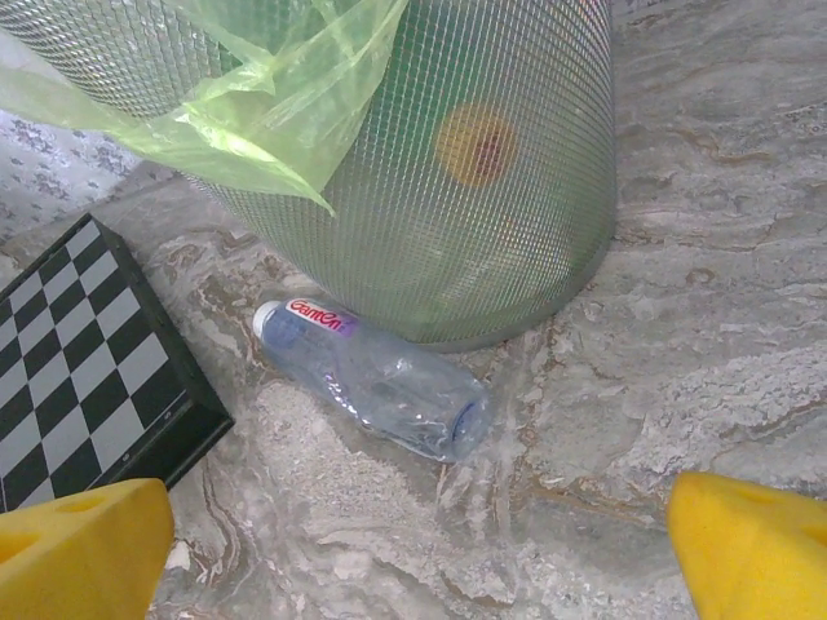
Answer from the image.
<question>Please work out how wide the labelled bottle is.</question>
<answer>roughly 53 mm</answer>
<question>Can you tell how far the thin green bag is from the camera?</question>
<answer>roughly 152 mm</answer>
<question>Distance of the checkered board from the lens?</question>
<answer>roughly 384 mm</answer>
